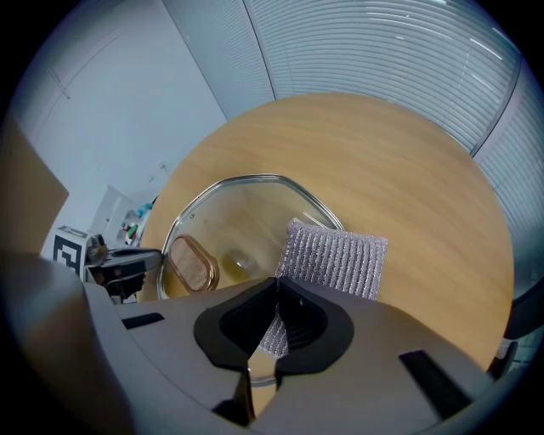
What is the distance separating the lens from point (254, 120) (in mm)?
347

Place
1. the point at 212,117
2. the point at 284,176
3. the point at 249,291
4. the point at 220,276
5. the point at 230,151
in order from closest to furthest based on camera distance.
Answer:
the point at 249,291, the point at 220,276, the point at 284,176, the point at 230,151, the point at 212,117

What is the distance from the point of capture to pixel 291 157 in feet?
0.727

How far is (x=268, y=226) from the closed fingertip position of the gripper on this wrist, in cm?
7.4

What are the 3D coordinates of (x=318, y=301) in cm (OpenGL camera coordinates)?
(2.5, -5.1, -6.7)

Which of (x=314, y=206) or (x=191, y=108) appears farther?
(x=191, y=108)

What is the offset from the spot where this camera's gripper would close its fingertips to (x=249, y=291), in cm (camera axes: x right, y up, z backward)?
(-1.2, 0.1, 2.6)

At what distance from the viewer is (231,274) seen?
15.2 cm

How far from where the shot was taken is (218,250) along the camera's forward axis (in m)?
0.172

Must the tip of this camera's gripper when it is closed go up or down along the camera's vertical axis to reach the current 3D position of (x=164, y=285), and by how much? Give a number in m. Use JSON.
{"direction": "down", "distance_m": 0.067}

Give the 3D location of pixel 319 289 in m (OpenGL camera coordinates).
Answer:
(0.031, -0.054, -0.084)

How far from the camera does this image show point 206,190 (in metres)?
0.224

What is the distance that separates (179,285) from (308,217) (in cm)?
22.2

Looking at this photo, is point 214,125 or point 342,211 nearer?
point 342,211

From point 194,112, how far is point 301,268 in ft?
6.581

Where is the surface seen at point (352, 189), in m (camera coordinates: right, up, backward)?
(0.106, 0.037, -0.164)

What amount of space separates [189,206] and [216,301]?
0.215 meters

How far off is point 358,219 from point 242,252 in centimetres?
15.3

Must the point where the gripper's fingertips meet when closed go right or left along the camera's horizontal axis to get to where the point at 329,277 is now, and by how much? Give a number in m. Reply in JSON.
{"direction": "right", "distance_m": 0.053}

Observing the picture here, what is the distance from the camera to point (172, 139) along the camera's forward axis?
4.224 ft

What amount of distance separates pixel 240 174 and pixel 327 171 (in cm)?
15.5

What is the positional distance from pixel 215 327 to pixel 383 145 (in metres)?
0.330

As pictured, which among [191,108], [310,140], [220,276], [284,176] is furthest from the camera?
[191,108]

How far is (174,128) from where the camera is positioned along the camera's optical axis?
3.943ft

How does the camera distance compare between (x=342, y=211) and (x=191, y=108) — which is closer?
(x=342, y=211)

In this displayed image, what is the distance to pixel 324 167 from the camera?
0.193 m

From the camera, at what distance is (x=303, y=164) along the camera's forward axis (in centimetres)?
20.7
